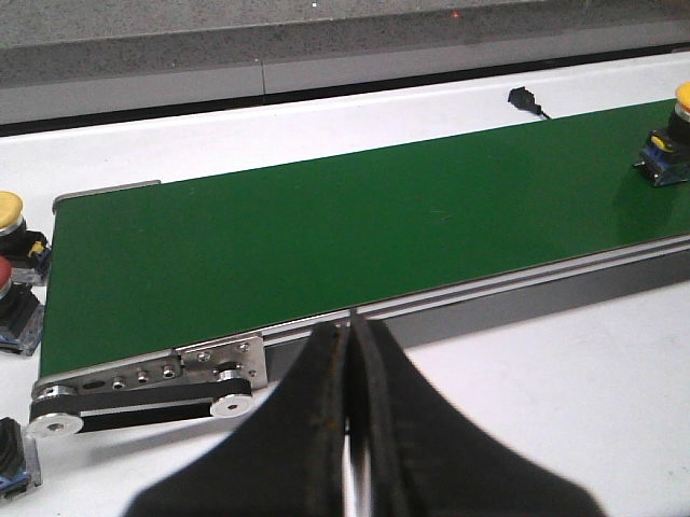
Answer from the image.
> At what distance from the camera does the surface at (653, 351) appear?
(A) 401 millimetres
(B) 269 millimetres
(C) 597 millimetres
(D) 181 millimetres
A
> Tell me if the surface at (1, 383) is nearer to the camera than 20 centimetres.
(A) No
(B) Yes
A
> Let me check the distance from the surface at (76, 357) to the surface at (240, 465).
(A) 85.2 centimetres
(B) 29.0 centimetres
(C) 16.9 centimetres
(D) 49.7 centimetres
B
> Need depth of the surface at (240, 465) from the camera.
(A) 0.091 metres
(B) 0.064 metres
B
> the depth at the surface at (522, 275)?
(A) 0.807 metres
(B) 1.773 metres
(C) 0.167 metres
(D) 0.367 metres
D
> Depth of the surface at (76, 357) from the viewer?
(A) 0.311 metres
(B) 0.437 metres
A
